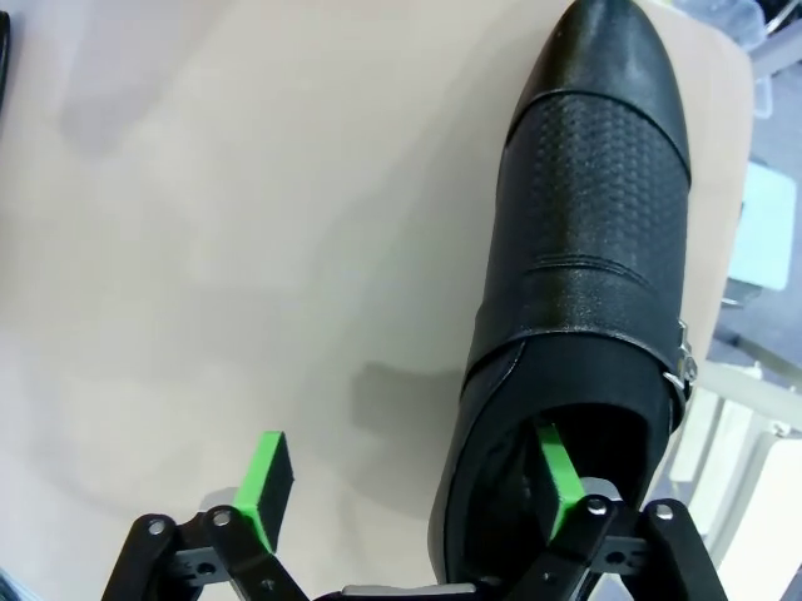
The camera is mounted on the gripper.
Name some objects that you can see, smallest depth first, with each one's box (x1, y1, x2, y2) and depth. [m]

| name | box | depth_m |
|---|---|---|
| black object | [103, 496, 726, 601] | 0.080 |
| black leather shoe | [430, 0, 690, 583] | 0.112 |

